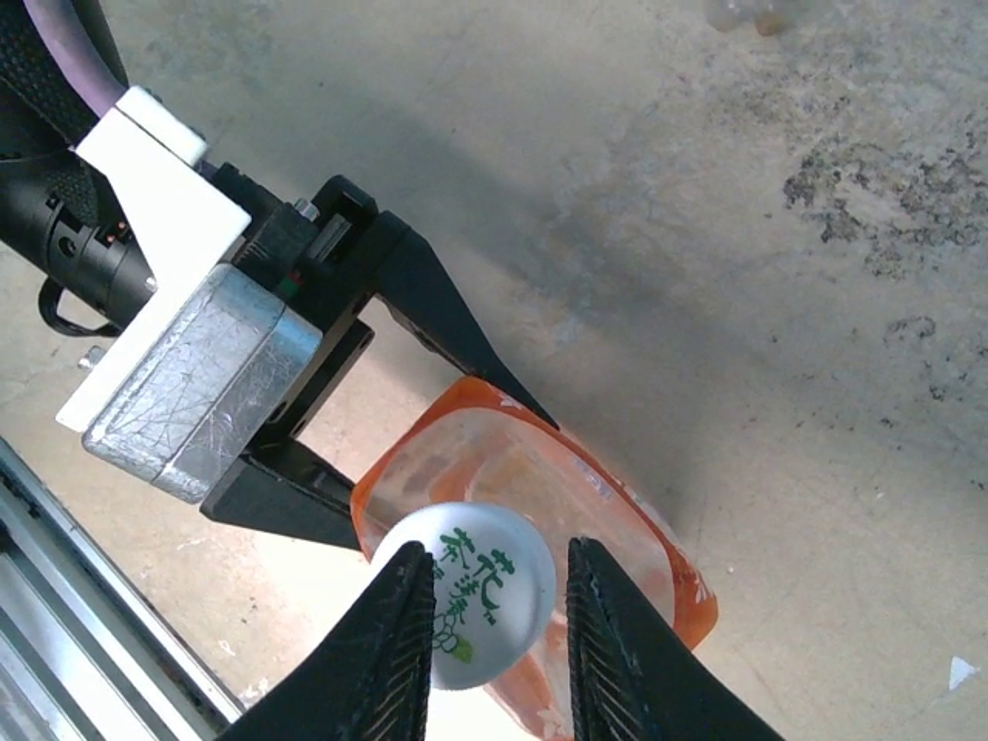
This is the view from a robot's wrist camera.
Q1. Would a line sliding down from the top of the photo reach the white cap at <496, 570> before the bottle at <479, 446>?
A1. no

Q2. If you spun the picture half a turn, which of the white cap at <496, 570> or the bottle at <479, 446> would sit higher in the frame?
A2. the white cap

